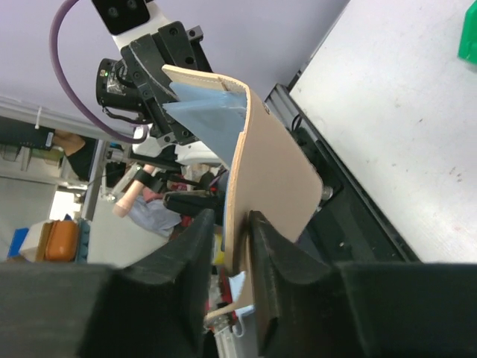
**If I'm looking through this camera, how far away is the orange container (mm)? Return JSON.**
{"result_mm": 2178}

